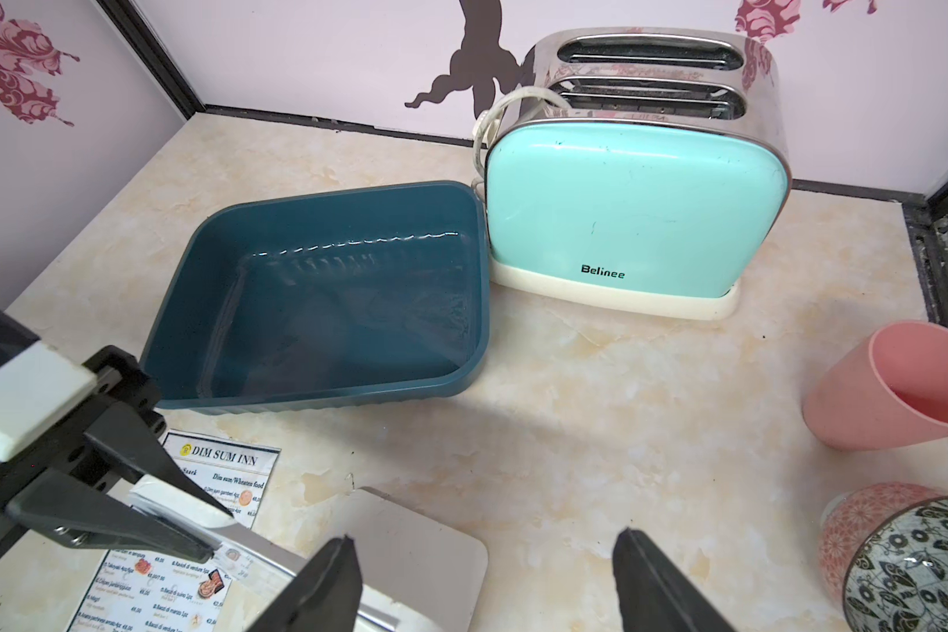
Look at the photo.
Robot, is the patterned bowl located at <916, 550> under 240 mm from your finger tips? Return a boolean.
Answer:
False
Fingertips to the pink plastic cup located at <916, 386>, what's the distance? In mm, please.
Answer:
414 mm.
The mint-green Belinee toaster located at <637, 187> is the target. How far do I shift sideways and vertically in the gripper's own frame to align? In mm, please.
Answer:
120 mm right, 47 mm up.
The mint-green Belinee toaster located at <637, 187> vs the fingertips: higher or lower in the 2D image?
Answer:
Higher.
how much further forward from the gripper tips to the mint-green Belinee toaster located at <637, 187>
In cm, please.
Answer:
27.3 cm.
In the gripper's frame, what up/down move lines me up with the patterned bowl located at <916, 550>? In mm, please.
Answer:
185 mm down.
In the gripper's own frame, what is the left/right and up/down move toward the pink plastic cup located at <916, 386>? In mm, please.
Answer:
347 mm right, 88 mm down.
